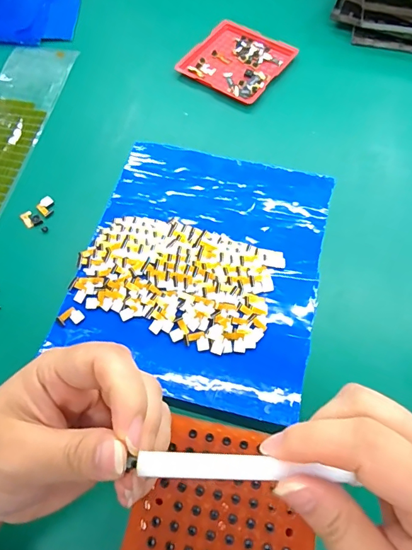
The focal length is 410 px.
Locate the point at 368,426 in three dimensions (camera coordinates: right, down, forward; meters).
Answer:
(0.056, 0.052, 0.141)

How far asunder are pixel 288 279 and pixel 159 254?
4.33 inches

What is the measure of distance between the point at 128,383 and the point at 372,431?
89 millimetres

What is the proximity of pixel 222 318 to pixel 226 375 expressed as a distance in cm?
4.3

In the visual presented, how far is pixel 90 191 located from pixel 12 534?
0.27 metres

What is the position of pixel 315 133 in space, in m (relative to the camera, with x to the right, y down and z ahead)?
(0.110, -0.142, 0.410)

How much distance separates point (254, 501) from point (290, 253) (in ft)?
0.65

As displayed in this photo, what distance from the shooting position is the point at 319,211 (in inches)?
14.44

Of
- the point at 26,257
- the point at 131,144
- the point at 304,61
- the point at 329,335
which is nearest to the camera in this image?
the point at 329,335

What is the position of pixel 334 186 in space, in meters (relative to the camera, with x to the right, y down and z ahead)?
(0.118, -0.081, 0.376)

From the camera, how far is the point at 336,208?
14.40 inches

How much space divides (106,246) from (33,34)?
0.32 meters

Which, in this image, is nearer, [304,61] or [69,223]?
[69,223]

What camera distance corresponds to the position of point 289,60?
449 millimetres

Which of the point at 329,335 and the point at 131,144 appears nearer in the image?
the point at 329,335

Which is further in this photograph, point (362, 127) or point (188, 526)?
point (362, 127)

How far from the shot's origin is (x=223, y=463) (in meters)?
0.15

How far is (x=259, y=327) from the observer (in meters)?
0.32

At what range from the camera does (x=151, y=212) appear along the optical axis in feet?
1.21

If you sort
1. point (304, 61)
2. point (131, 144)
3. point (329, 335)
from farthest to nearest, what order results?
point (304, 61)
point (131, 144)
point (329, 335)

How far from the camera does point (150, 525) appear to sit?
19.6 cm

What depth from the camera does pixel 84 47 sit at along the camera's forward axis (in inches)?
18.77

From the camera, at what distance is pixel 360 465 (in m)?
0.14
